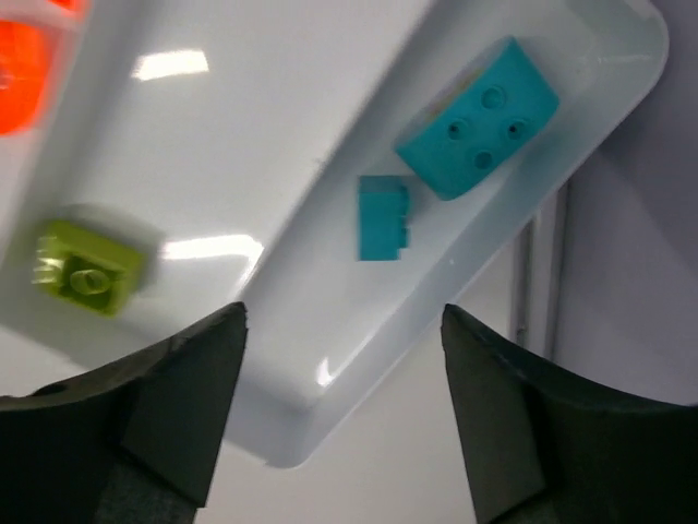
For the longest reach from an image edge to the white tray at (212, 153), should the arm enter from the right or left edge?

Right

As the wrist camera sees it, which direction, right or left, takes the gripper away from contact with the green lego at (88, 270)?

Right

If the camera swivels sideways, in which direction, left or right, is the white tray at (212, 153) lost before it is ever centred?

Right

